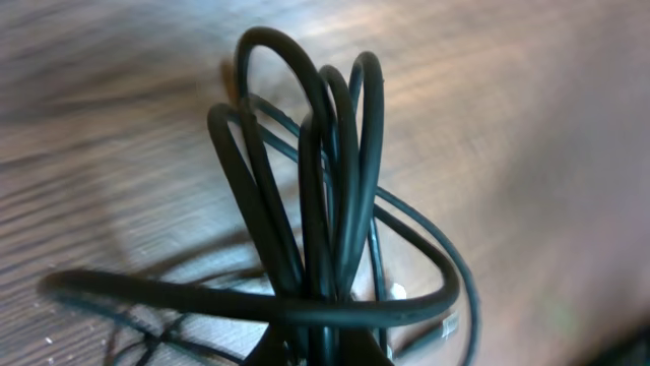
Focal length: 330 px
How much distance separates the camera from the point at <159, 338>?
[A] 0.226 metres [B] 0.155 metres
B
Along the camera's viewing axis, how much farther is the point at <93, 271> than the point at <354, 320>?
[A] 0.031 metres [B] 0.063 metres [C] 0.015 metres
B
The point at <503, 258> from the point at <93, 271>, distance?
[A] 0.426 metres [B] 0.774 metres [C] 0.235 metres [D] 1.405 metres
C
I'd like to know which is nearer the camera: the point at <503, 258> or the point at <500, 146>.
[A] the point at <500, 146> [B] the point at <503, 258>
A
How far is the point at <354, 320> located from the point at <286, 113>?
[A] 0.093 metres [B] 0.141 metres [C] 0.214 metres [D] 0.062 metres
A
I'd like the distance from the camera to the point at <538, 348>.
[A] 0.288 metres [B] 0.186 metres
A
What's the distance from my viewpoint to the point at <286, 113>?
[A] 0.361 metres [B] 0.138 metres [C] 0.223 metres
B
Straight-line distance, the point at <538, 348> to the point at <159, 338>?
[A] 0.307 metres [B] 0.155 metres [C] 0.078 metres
A
